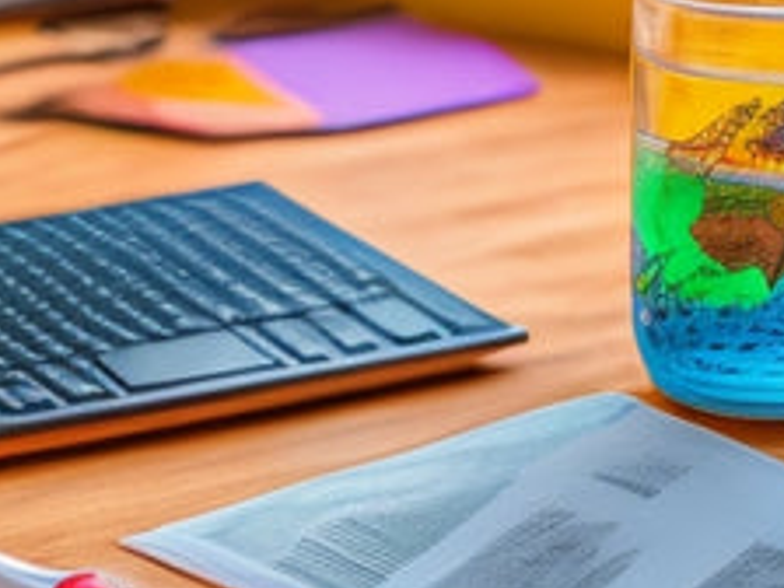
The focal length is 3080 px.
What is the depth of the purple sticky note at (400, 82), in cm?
161.7
